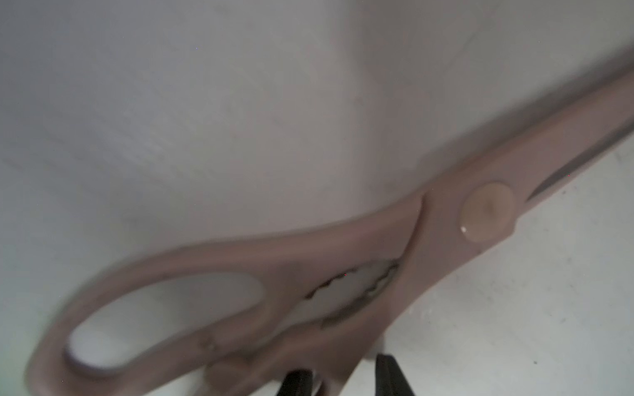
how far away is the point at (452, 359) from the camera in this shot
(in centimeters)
9.5
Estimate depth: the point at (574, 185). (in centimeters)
7.4
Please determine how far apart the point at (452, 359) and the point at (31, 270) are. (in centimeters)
12.2
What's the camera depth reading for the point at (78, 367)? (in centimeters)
7.9
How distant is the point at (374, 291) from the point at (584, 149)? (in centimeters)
6.7
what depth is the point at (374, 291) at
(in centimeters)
7.9
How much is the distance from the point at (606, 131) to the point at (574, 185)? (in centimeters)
1.5
